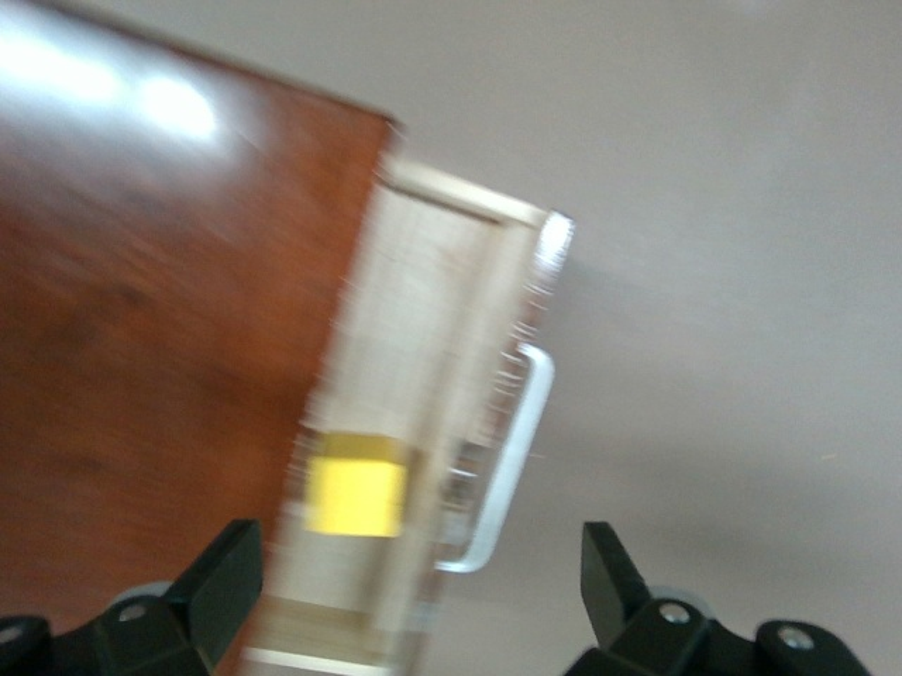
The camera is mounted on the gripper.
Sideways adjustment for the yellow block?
About 51 mm to the left, I think.
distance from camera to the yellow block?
345 mm.
